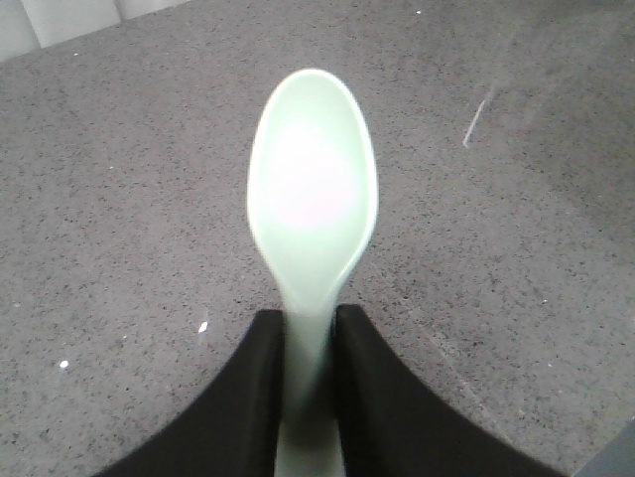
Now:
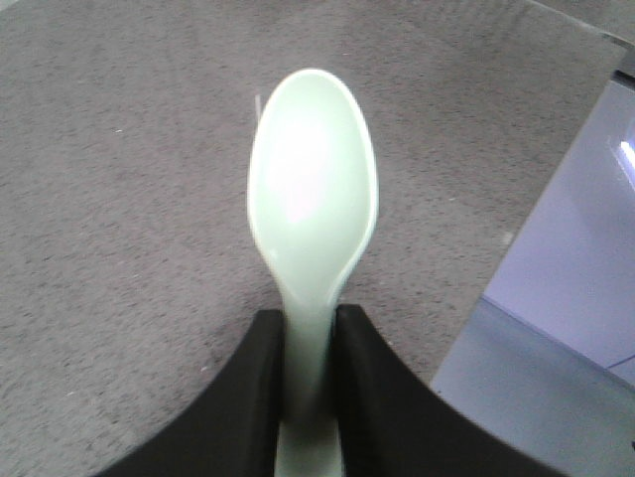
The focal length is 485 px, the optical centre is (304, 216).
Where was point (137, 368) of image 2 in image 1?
[426, 263]
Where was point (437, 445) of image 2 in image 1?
on the gripper
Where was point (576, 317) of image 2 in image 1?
out of view
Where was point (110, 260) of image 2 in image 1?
[408, 174]
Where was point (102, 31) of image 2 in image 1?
out of view
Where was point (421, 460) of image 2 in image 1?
on the gripper
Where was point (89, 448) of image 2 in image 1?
[385, 309]
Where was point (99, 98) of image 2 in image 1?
[406, 44]
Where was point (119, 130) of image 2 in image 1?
[421, 74]
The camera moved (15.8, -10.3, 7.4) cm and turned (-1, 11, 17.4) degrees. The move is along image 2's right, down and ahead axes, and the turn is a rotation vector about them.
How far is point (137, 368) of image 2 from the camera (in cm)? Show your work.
Match in image 1: (426, 263)
Lens distortion: small
With the camera's turn undone = (426, 263) rotated by (1, -11, -17.4) degrees = (339, 230)
Shift in x = 339 - 137 = 202 px
Pixels from centre = 339 - 304 = 35 px
Depth = (focal length × move right - pixels from centre × move ahead) / shift = (485 × 15.8 - 35 × 7.4) / 202 = (7663 - 259) / 202 = 7404 / 202 = 36.7 cm
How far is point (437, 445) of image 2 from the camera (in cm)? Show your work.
Match in image 1: it moves with the camera, so can't triangulate
Estimated depth ≈ 6.5 cm
